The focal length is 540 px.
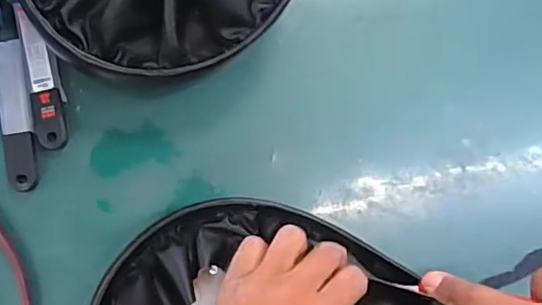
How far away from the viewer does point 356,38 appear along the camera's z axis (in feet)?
1.589

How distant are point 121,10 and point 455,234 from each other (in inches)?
12.08

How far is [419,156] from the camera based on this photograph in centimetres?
47.9

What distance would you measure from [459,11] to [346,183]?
0.522 ft

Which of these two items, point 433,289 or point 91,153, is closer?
point 433,289

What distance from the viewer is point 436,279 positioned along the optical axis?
1.179 ft

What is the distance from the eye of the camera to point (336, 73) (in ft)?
1.573

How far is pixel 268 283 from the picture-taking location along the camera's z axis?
330mm

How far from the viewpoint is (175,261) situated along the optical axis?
38.2 cm

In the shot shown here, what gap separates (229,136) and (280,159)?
0.046 metres

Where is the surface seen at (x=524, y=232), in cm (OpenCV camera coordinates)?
(18.5, 6.5, 47.9)

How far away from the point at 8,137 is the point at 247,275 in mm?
239

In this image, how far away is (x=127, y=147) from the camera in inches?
17.72

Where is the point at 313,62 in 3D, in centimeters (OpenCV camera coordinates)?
(2.9, -7.1, 47.7)

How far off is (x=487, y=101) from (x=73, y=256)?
35.4 centimetres

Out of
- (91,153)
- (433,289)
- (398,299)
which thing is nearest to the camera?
(433,289)

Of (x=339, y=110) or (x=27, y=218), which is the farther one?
(x=339, y=110)

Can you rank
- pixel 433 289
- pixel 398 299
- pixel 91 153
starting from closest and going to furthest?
1. pixel 433 289
2. pixel 398 299
3. pixel 91 153

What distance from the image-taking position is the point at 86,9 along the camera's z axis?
39.9cm

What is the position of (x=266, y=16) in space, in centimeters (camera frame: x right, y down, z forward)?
(-0.7, -9.6, 41.2)

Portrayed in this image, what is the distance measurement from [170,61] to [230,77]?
6.8 centimetres

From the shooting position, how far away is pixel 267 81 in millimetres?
470

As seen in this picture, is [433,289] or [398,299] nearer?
[433,289]
